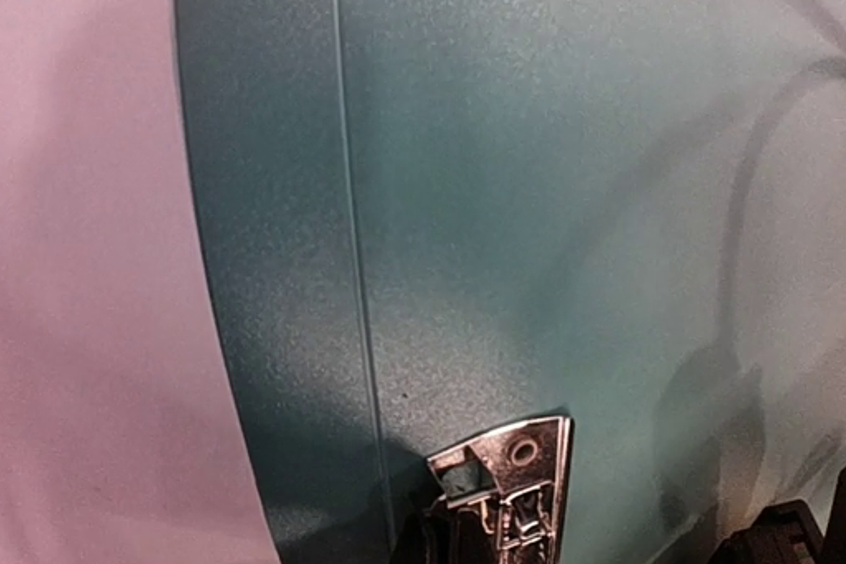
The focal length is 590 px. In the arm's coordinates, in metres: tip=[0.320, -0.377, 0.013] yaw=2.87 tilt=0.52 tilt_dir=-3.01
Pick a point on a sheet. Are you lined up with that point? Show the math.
Sheet: pixel (80, 498)
Going straight down, the gripper lands at: (439, 533)
Offset right in the picture ≈ -0.055 m
Offset up in the picture ≈ 0.025 m
Picture right, in the arm's axes = (cos(yaw), sin(yaw)) = (cos(2.87), sin(2.87)) = (-0.963, 0.268)
Picture up, in the arm's axes = (-sin(yaw), cos(yaw)) = (-0.268, -0.963)
Move = offset right · picture right + offset up · picture up = -0.055 · (-0.963, 0.268) + 0.025 · (-0.268, -0.963) = (0.046, -0.039) m
Goal = tip + move = (0.320, -0.377) + (0.046, -0.039) = (0.366, -0.416) m
Length of the move = √(0.046² + (-0.039)²) = 0.060 m
Lined up (within 0.02 m)? 0.060 ≥ 0.02, so no
